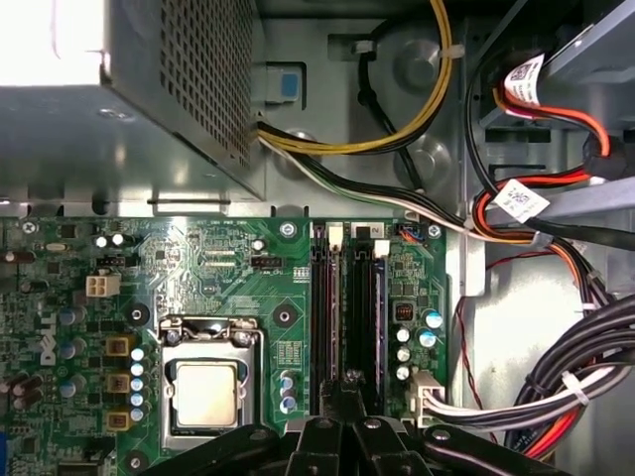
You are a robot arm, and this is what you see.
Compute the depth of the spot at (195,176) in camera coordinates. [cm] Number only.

13.4

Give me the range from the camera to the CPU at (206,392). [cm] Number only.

19.1

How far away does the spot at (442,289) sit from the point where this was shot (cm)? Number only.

19.6

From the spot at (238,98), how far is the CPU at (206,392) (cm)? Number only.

13.6

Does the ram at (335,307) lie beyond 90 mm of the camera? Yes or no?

Yes.

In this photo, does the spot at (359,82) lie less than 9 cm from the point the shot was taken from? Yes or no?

No.

